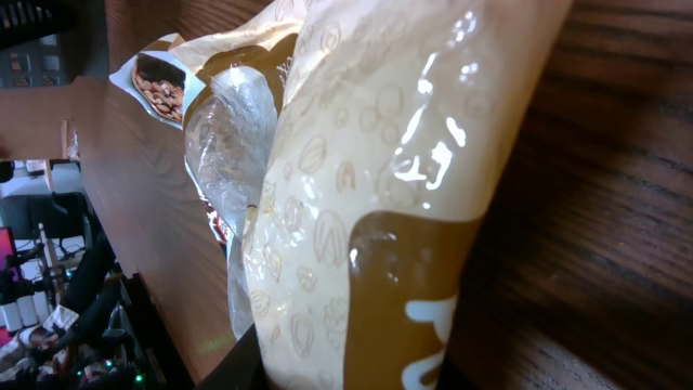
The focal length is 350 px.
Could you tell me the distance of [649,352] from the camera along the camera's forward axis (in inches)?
2.93

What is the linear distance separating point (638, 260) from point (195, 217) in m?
0.249

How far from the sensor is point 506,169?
0.299 feet

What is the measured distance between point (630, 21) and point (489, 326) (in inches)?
3.16

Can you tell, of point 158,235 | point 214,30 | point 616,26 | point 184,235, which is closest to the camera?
point 616,26

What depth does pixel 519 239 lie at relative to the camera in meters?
0.091

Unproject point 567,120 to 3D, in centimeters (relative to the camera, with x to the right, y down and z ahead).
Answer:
(5.1, -1.7, 8.0)

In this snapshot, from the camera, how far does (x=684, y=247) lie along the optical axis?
0.224 ft

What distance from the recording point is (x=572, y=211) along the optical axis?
81mm

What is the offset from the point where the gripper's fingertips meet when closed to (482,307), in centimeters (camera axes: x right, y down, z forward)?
(4.0, -0.2, 0.6)

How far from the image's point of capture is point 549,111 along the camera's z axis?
8.2 centimetres

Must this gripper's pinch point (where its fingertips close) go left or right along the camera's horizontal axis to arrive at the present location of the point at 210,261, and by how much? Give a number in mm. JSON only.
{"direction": "left", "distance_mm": 93}

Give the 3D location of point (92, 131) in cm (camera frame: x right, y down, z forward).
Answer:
(-36.9, -9.1, 51.2)

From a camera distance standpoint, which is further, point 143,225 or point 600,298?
point 143,225

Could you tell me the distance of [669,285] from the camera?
7.0cm

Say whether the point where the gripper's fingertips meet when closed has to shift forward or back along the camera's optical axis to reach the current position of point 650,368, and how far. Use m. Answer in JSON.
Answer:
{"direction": "back", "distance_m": 0.020}

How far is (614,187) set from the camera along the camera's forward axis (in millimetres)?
75

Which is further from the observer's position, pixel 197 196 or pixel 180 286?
pixel 180 286

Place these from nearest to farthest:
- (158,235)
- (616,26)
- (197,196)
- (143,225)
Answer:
(616,26), (197,196), (158,235), (143,225)

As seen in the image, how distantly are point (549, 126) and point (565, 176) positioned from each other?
1.2cm

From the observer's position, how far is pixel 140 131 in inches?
12.93

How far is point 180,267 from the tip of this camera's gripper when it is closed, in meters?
0.247

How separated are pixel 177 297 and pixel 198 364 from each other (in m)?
0.062

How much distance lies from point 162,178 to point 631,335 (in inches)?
12.35

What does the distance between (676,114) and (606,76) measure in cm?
1.4

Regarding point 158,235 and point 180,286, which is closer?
point 180,286

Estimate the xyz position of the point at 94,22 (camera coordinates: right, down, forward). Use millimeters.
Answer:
(-270, -186, 377)
